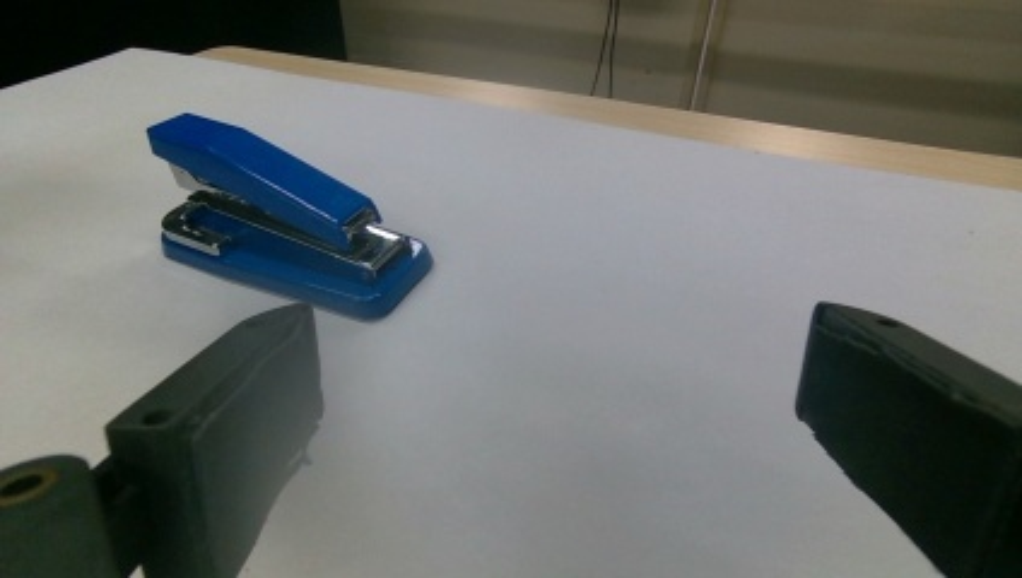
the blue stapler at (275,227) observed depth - 9.1 inches
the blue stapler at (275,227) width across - 2.3 inches
